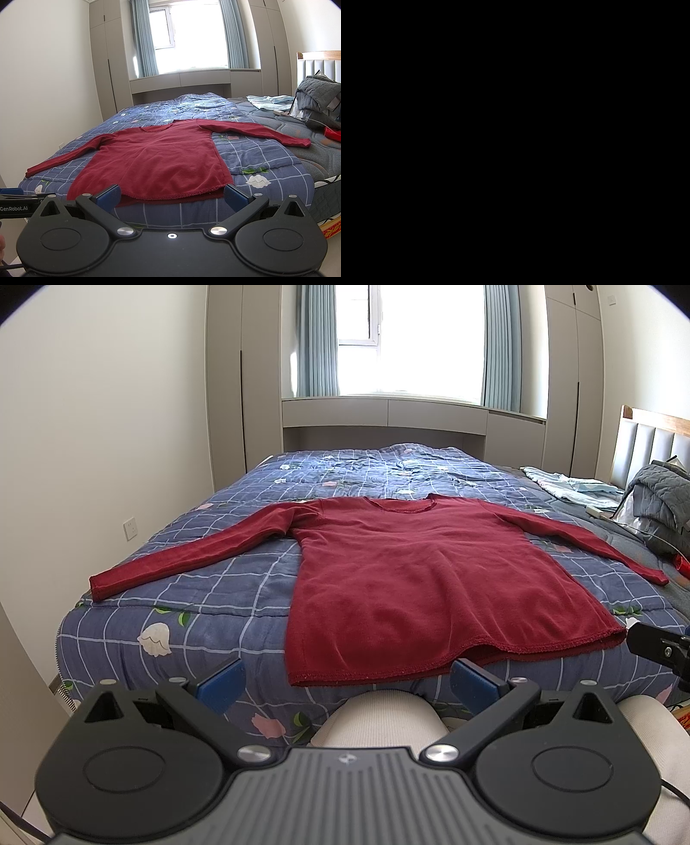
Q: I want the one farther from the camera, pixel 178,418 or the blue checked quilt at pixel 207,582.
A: Looks like pixel 178,418.
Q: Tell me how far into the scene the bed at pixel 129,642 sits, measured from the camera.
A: It's 31.0 cm away.
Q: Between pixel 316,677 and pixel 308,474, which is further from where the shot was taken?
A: The more distant is pixel 308,474.
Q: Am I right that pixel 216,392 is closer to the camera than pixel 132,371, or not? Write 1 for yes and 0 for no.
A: 0
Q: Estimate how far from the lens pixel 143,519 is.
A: 138.5 cm, roughly.
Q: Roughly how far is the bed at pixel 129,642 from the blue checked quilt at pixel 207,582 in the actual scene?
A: It's about 13.8 cm.
